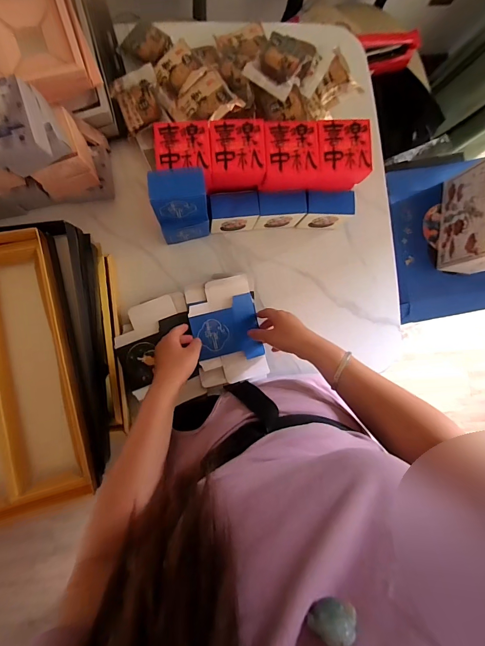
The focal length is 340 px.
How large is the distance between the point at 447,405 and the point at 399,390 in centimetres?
130.7

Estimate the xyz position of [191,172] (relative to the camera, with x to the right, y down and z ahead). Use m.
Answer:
(-0.081, -0.234, 0.509)

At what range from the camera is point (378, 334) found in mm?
705

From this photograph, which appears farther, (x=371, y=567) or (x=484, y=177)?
(x=484, y=177)

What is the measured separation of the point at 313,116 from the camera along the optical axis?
67.1 cm

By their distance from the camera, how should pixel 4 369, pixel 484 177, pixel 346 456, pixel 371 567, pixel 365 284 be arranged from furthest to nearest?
pixel 484 177 → pixel 365 284 → pixel 4 369 → pixel 346 456 → pixel 371 567

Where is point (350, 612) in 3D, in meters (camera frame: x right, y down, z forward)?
(0.060, 0.163, 0.203)

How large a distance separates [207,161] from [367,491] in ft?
1.58

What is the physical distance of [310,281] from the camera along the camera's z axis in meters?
0.70

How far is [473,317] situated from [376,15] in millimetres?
1231

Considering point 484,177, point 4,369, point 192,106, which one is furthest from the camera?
point 484,177

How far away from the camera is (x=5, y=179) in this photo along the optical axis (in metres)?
0.50

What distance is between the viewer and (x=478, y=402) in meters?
1.50

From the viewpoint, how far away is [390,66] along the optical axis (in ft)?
3.32

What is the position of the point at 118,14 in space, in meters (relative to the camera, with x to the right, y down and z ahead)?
(-0.360, -0.887, 0.914)

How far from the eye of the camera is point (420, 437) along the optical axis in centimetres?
43.9

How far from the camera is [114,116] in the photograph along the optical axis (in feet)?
1.99

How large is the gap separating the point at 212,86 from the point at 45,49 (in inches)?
10.86

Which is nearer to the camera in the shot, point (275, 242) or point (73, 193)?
point (73, 193)

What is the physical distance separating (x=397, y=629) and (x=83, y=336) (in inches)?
19.00

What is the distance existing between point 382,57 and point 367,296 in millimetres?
802

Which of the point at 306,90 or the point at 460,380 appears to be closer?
the point at 306,90

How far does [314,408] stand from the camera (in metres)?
0.47
